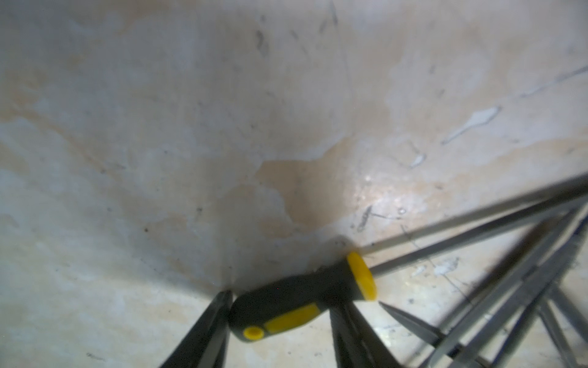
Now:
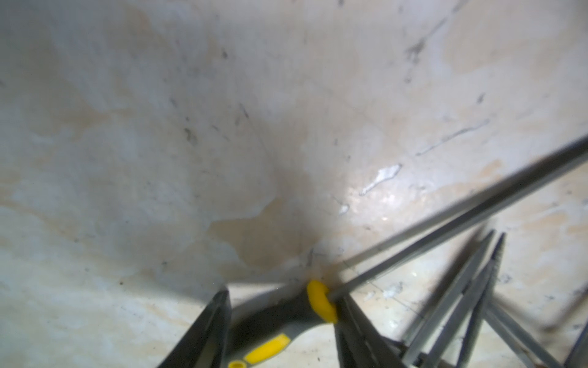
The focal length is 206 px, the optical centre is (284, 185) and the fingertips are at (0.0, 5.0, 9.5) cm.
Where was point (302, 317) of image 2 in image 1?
[338, 288]
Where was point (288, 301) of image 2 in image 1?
[327, 269]
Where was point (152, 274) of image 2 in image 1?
[184, 221]
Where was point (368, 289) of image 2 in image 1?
[419, 263]
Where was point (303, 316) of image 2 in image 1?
[339, 287]
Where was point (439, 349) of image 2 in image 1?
[481, 340]
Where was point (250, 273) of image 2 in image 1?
[293, 230]
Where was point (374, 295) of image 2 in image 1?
[424, 270]
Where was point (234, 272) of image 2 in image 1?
[276, 227]
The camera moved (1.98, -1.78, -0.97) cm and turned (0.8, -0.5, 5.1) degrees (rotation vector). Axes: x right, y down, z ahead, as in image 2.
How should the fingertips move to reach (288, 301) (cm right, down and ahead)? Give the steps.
Match in image 1: (327, 269)
Lens distortion: small
With the camera's turn undone = (327, 269) rotated by (-0.8, 0.5, -5.1) degrees = (337, 268)
Parallax in x = 337 - 288 = 49 px
Pixels from centre = 337 - 284 = 53 px
Depth = (focal length × move right - pixels from centre × move ahead) / parallax = (206 × 1.98 - 53 × (-0.97)) / 49 = (407.88 - (-51.41)) / 49 = 459.29 / 49 = 9.4 cm
Right of the camera ≈ 0.2 cm
Down from the camera ≈ 5.0 cm
From the fingertips = (right, down, depth) - fingertips = (0.2, 5.0, 9.4) - (0.0, 5.0, 9.5) = (0.2, 0.0, -0.1) cm
Is that point where the fingertips would close? yes
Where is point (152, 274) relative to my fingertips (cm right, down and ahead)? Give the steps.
Match in image 1: (184, 221)
Lens distortion: small, but non-square pixels can throw off triangulation
Depth ≈ 8.6 cm
Right of the camera ≈ -5.5 cm
Down from the camera ≈ 3.5 cm
From the fingertips = (right, down, depth) - fingertips = (-5.5, 3.5, 8.6) - (0.0, 5.0, 9.5) = (-5.5, -1.5, -0.9) cm
Is that point where the fingertips would close? no
